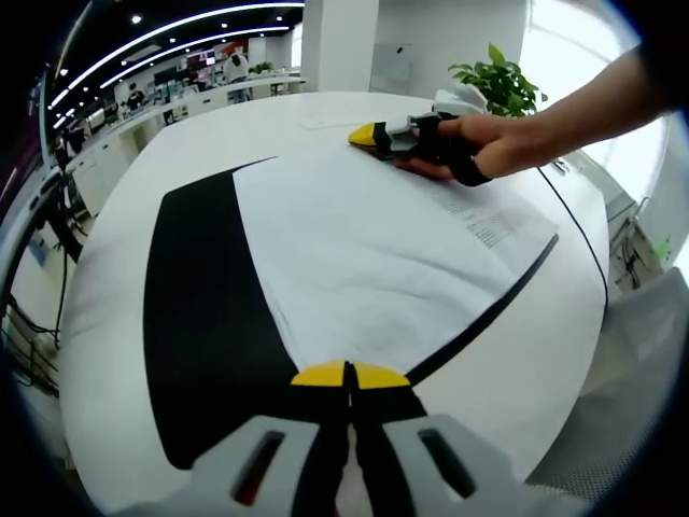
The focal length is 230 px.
For this image, determine the depth of the spot at (411, 336). No need to be exact. Answer: About 5in.
Tell me the distance between the camera and the spot at (467, 123). No need to be exact. Answer: About 7in.
i need the depth for the spot at (333, 291)
No need to be exact. Answer: About 6in.
What's the length of the vector from the spot at (333, 291) to the spot at (170, 199)? No need to be exact. Answer: About 10in.
From where this photo was taken, how far away is the spot at (170, 199)? No need to be exact. Answer: About 9in.
